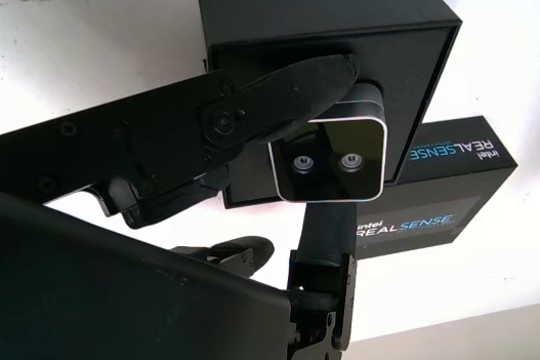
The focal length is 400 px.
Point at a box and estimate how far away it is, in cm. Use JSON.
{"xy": [459, 163], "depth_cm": 21.7}
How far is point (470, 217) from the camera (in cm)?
26.1
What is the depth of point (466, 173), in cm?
21.4
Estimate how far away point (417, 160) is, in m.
0.217
